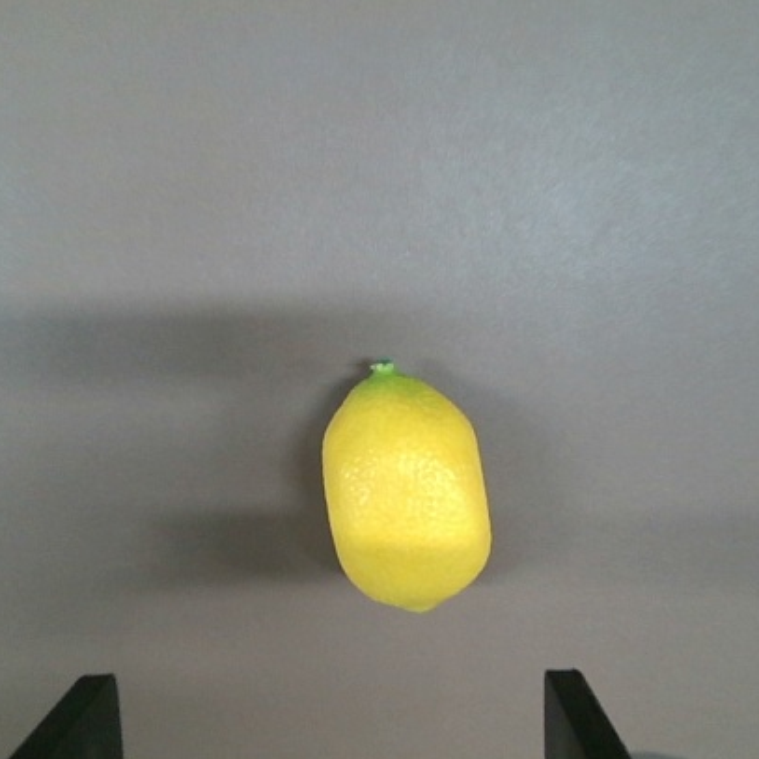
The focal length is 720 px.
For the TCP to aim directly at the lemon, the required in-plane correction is 19 millimetres to the right and 31 millimetres up.
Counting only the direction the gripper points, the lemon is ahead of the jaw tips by 77 millimetres.
